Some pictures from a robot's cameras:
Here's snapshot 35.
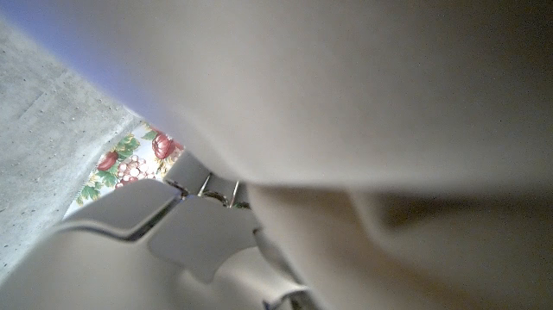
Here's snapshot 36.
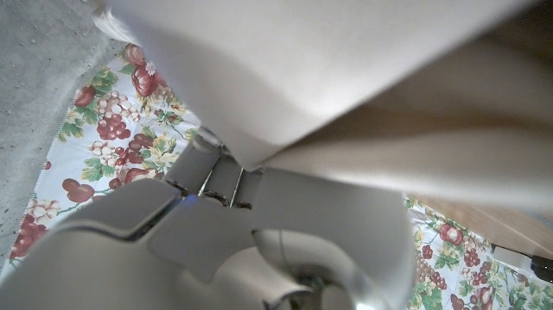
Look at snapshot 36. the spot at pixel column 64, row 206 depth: 41 centimetres
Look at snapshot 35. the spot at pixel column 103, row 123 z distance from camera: 44 centimetres
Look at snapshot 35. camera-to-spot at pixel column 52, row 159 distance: 37 centimetres
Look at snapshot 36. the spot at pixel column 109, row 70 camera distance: 44 centimetres
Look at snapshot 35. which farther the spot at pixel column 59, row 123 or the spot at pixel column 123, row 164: the spot at pixel column 123, row 164
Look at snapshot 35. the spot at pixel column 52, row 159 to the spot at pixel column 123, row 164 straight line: 11 centimetres
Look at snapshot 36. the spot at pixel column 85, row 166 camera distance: 42 centimetres
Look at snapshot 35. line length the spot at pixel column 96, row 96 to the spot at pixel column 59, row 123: 8 centimetres
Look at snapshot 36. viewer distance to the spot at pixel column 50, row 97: 39 centimetres
